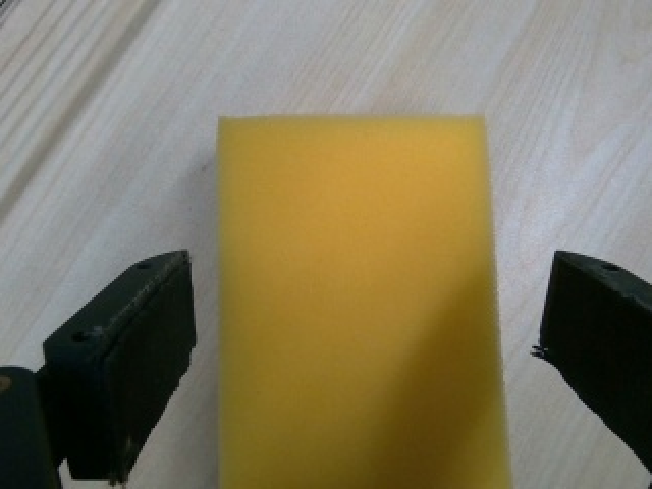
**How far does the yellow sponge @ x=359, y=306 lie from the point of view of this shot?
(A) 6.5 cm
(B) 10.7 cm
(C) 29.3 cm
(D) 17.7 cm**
B

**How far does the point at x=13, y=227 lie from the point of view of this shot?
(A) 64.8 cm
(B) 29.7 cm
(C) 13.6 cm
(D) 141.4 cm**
C

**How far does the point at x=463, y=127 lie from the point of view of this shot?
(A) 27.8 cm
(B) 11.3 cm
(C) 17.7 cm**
B

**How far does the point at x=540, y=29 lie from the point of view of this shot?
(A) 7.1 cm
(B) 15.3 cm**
B

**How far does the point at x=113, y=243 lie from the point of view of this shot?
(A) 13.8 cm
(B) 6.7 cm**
A

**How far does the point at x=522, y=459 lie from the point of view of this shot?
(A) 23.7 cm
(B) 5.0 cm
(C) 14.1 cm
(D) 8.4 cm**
C

